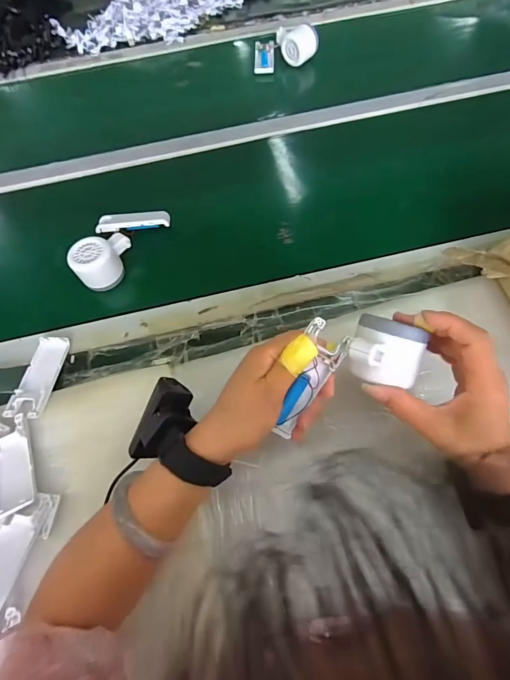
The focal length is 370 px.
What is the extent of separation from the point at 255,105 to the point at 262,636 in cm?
87.2

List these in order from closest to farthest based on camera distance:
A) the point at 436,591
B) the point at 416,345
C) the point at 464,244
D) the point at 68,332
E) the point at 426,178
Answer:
the point at 416,345, the point at 436,591, the point at 464,244, the point at 68,332, the point at 426,178

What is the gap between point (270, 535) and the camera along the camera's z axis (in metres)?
0.379

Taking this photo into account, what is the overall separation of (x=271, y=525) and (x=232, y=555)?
46 mm

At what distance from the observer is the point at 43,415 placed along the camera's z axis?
0.430 metres

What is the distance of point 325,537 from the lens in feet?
1.232

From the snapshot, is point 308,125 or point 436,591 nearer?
point 436,591

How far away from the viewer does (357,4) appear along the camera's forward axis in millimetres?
800

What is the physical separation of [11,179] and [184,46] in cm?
46.4

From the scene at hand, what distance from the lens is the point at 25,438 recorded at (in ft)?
1.366

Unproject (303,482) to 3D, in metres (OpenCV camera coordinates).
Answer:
(0.052, 0.149, 0.393)

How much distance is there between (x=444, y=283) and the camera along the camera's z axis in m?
0.464

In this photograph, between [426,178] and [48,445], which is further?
[426,178]

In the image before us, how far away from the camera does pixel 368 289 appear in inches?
18.51

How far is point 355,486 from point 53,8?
1.249 meters

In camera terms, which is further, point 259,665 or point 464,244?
point 464,244

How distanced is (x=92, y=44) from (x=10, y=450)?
2.844 feet

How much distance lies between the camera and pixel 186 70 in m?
0.758

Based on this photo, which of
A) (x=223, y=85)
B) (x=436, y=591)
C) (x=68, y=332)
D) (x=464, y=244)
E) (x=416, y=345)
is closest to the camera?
(x=416, y=345)

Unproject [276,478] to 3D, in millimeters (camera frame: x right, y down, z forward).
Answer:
(23, 146, 396)

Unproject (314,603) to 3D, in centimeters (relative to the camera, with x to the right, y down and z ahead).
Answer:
(5.7, 24.8, 35.8)

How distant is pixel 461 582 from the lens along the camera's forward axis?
1.060 ft

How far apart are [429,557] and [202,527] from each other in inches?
8.46
